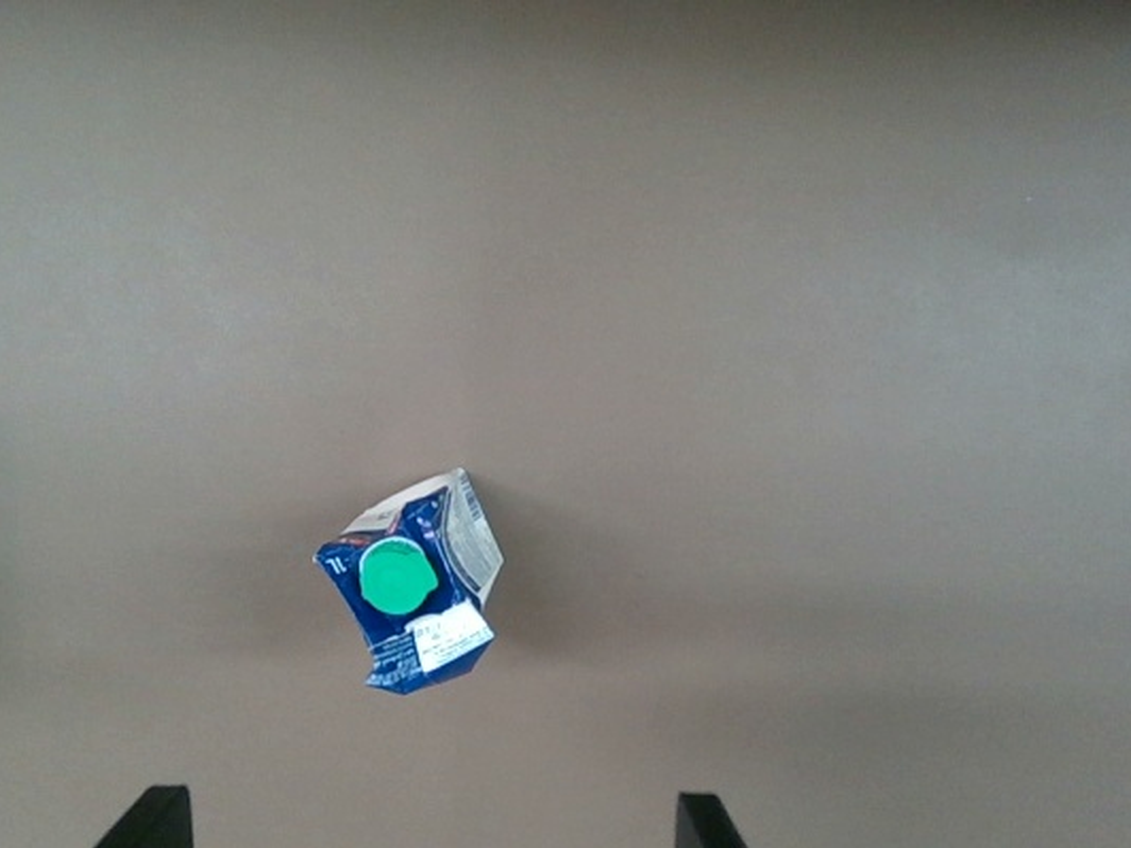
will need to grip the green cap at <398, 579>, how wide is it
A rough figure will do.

Roughly 4 centimetres.

